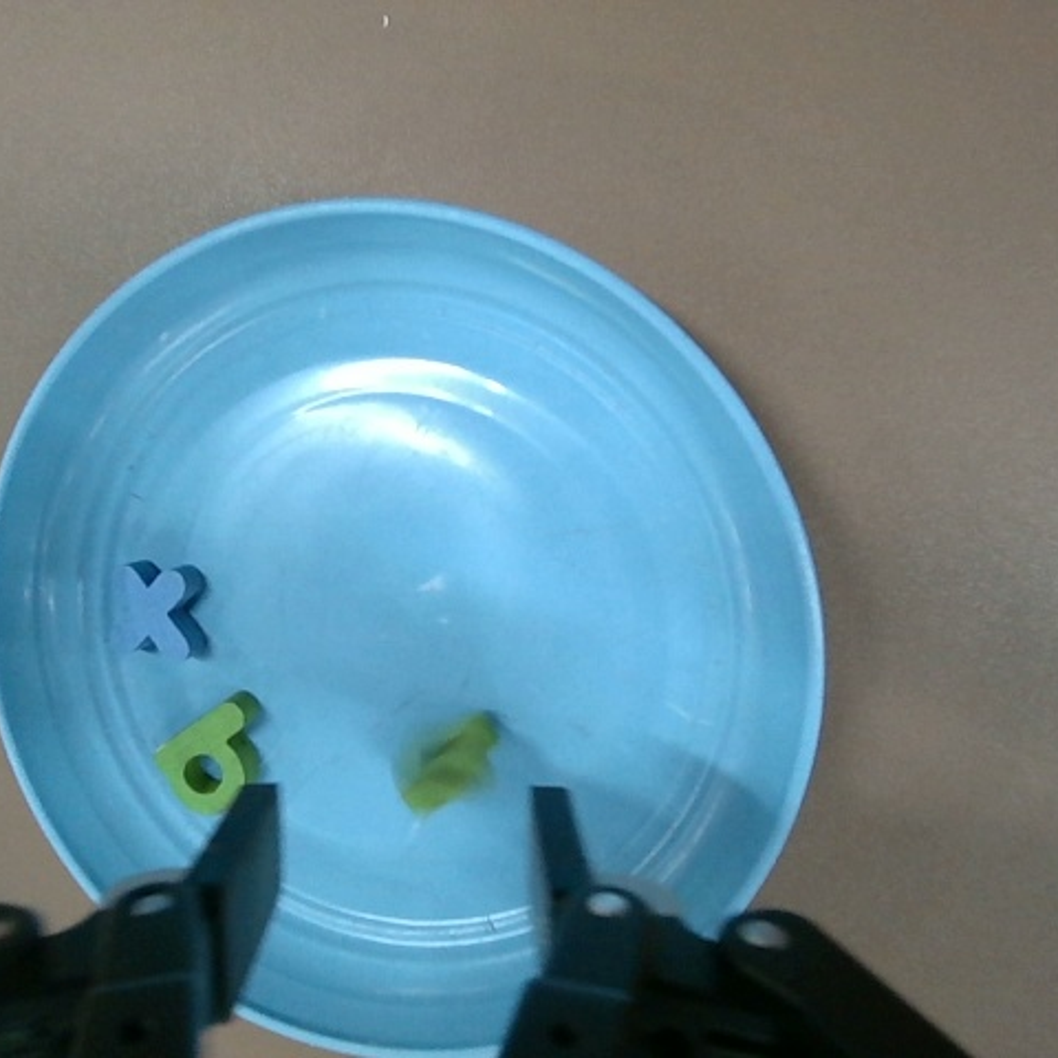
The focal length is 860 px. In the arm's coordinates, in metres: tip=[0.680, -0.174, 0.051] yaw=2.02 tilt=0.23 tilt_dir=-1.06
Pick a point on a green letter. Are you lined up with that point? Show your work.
Green letter: pixel (210, 757)
Going straight down, the gripper lands at: (451, 778)
Error right in the picture ≈ -0.067 m
Error up in the picture ≈ -0.001 m
Picture right, in the arm's axes = (cos(yaw), sin(yaw)) = (cos(2.02), sin(2.02)) = (-0.434, 0.901)
Picture up, in the arm's axes = (-sin(yaw), cos(yaw)) = (-0.901, -0.434)
Move = error right × picture right + error up × picture up = -0.067 × (-0.434, 0.901) + (-0.001) × (-0.901, -0.434) = (0.030, -0.060) m
Target = tip + move = (0.680, -0.174) + (0.030, -0.060) = (0.710, -0.234) m
Length of the move = √(0.030² + (-0.060)²) = 0.067 m
Lined up (within 0.02 m)? 0.067 ≥ 0.02, so no
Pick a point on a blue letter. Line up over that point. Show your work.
Blue letter: pixel (155, 607)
Going straight down, the gripper lands at: (451, 778)
Error right in the picture ≈ -0.078 m
Error up in the picture ≈ 0.040 m
Picture right, in the arm's axes = (cos(yaw), sin(yaw)) = (cos(2.02), sin(2.02)) = (-0.434, 0.901)
Picture up, in the arm's axes = (-sin(yaw), cos(yaw)) = (-0.901, -0.434)
Move = error right × picture right + error up × picture up = -0.078 × (-0.434, 0.901) + 0.040 × (-0.901, -0.434) = (-0.002, -0.088) m
Target = tip + move = (0.680, -0.174) + (-0.002, -0.088) = (0.678, -0.262) m
Length of the move = √((-0.002)² + (-0.088)²) = 0.088 m
Lined up before the move (within 0.02 m)? 0.088 ≥ 0.02, so no
